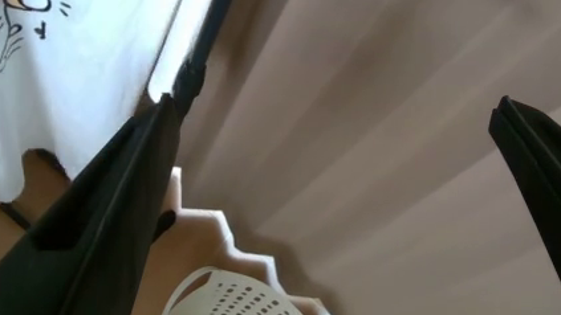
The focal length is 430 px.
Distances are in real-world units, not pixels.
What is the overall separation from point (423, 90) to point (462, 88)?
0.060 m

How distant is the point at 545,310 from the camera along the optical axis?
752 millimetres

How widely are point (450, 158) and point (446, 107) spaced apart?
0.095m

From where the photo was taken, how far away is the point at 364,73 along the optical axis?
69.1 centimetres

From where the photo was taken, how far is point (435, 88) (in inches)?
24.49

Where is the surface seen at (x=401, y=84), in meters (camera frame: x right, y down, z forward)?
(0.188, -0.115, 0.655)

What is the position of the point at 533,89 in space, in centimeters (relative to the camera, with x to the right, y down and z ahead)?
(33.1, -8.9, 53.7)

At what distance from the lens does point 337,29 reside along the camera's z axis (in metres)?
0.668

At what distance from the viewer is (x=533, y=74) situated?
52.2 centimetres

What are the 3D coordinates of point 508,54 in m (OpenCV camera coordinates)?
(0.293, -0.132, 0.527)

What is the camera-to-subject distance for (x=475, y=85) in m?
0.580

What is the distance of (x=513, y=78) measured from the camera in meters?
0.541

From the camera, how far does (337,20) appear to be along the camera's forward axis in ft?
2.154

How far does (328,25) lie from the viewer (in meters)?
0.673
